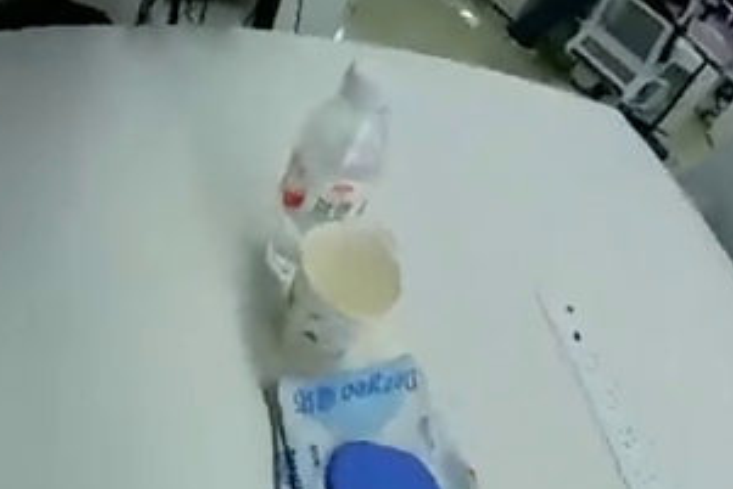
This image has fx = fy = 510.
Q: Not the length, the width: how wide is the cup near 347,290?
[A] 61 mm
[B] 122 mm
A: A
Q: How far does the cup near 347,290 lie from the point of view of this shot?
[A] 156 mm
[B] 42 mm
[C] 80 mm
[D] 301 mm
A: D
